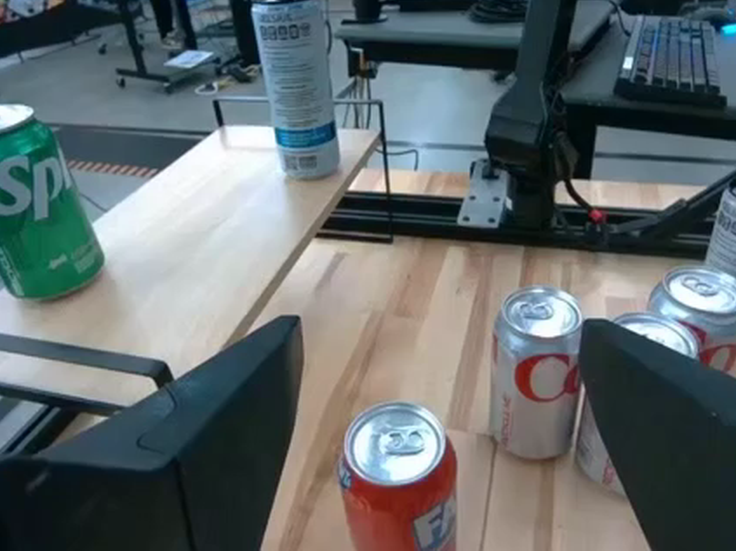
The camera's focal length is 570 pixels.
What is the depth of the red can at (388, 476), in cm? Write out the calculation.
Actual span ≈ 6.2 cm
Opposite edges: (338, 476), (456, 476)
Span in the image = 456 - 338 = 118 px
Depth = focal length * actual span / span in the image = 570 * 6.2 / 118 = 29.9 cm
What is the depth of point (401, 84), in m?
3.842
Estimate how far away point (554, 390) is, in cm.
37.8
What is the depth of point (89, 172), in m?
2.975
